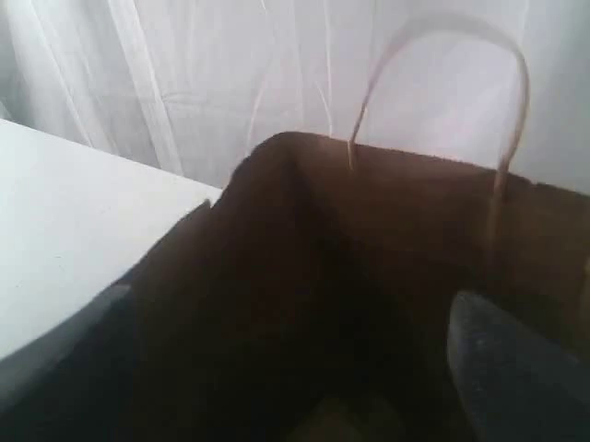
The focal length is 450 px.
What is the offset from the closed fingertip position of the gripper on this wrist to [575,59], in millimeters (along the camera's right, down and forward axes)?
(252, -158, 288)

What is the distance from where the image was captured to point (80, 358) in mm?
83

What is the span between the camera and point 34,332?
466 mm

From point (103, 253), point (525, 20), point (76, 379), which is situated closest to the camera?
point (76, 379)

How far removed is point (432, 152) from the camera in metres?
0.55

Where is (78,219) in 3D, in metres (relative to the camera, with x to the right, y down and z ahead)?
(-0.285, 0.025, 0.607)

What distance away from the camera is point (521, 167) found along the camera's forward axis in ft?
1.61

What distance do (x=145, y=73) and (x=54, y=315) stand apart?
16.82 inches

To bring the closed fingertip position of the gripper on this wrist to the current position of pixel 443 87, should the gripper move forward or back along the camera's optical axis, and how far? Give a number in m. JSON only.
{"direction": "forward", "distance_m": 0.373}

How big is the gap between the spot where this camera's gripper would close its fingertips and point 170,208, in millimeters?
521

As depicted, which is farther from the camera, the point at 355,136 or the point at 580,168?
the point at 355,136

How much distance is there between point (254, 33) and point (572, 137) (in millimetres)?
383

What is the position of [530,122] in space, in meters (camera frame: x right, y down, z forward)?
(0.238, -0.080, 0.462)

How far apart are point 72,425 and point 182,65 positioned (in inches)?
26.69

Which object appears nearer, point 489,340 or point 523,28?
point 489,340

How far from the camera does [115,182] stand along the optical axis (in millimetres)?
670

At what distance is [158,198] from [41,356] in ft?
1.88

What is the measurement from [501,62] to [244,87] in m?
0.34

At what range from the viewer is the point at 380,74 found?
525mm

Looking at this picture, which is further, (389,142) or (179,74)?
(179,74)

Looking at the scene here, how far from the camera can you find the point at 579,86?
1.374 feet

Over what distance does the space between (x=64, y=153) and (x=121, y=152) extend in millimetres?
184

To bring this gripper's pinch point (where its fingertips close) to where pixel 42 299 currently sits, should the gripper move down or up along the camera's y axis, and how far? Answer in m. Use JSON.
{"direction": "down", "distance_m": 0.076}

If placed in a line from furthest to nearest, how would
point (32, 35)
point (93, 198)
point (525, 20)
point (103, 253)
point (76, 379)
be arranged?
1. point (32, 35)
2. point (93, 198)
3. point (103, 253)
4. point (525, 20)
5. point (76, 379)

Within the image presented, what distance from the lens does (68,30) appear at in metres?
0.80

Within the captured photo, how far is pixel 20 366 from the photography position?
77 millimetres

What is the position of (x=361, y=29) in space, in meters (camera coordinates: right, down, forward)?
(0.075, -0.190, 0.508)
